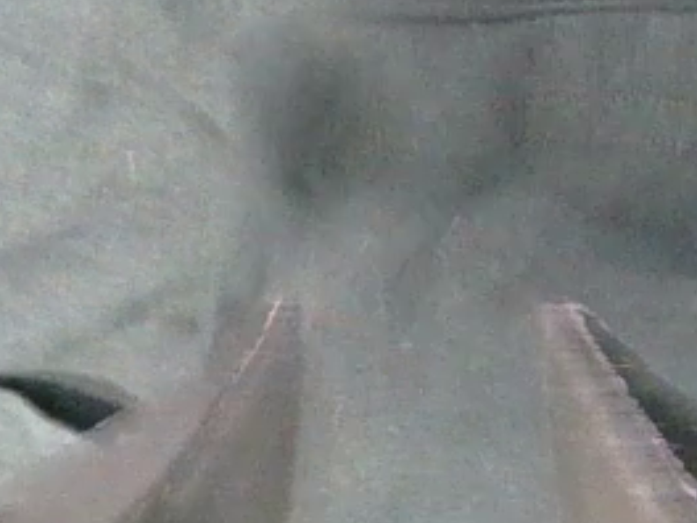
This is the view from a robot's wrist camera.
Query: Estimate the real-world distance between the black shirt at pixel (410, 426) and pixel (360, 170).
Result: roughly 5.6 centimeters
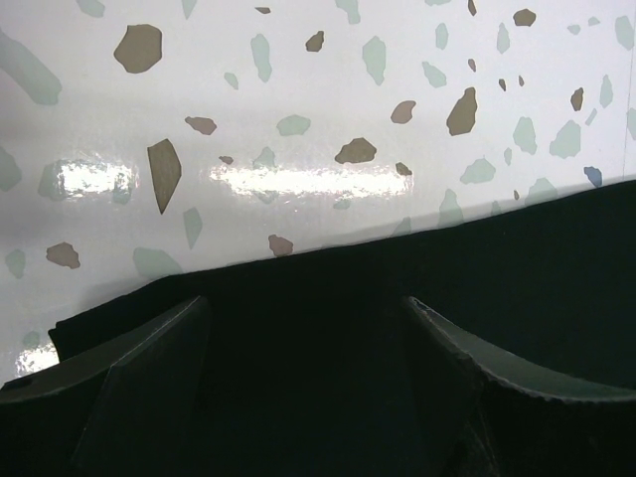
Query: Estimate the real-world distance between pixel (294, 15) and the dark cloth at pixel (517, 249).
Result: roughly 15.1 centimeters
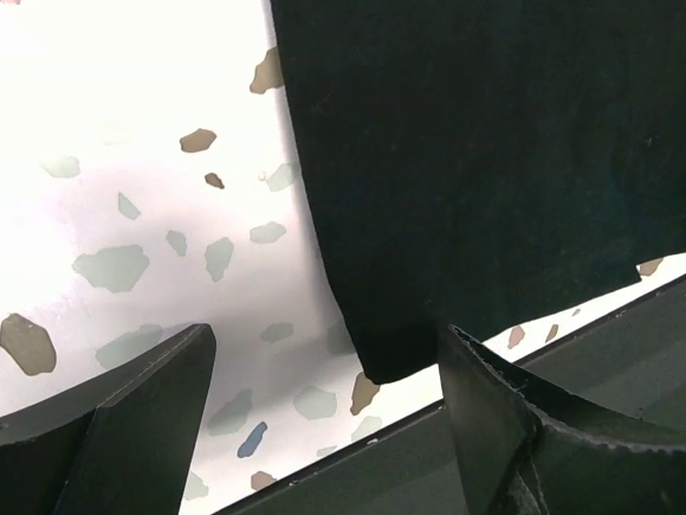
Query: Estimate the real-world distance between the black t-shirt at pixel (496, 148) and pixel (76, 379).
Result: roughly 15.9 centimeters
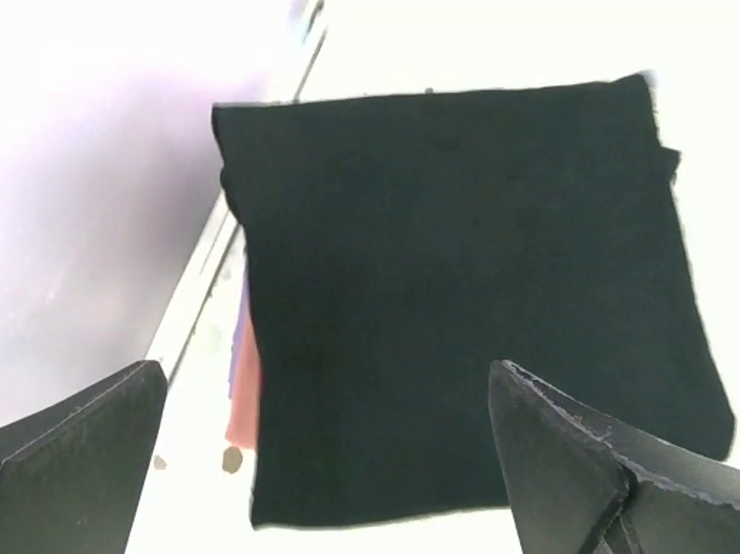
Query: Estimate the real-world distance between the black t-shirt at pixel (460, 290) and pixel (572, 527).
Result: roughly 21.6 centimeters
